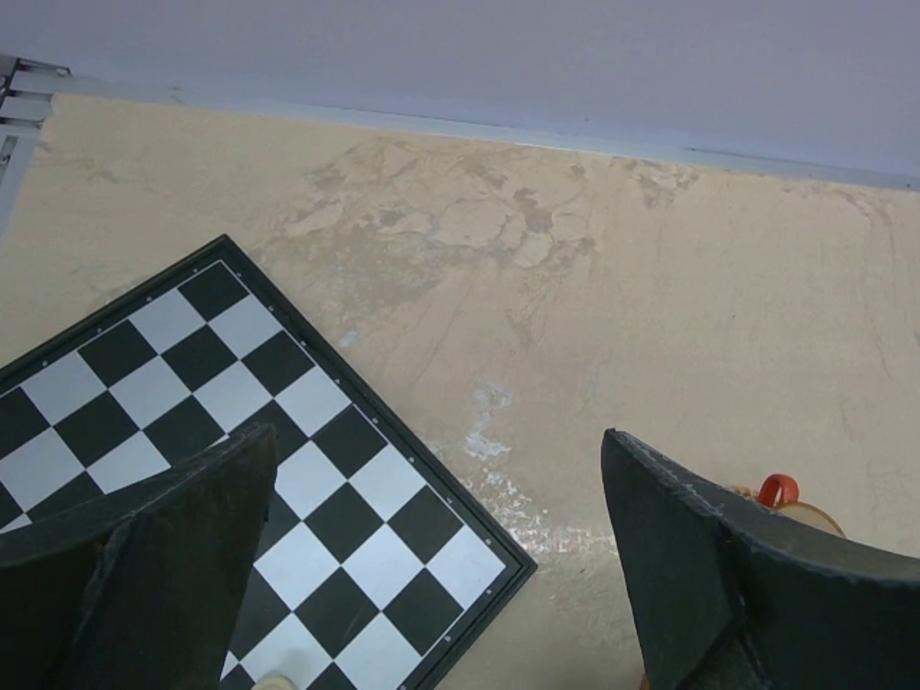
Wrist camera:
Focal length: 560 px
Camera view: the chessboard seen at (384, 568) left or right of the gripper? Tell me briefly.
Left, judging by the image.

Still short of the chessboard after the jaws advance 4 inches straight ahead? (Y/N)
N

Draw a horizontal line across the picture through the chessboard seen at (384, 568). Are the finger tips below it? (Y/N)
N.

